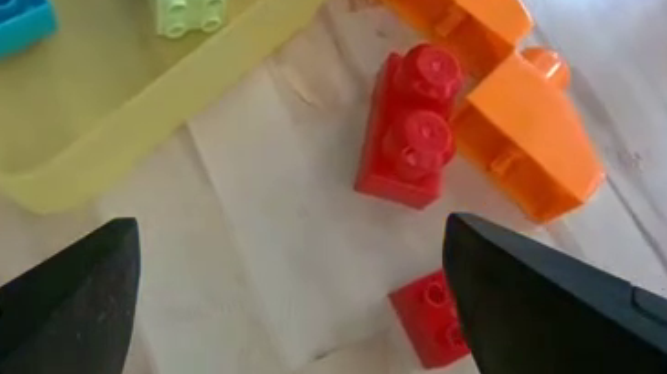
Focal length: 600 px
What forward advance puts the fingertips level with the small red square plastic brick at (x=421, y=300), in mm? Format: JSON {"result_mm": 92}
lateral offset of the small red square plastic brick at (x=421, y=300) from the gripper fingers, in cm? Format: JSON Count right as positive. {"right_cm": 5.3}
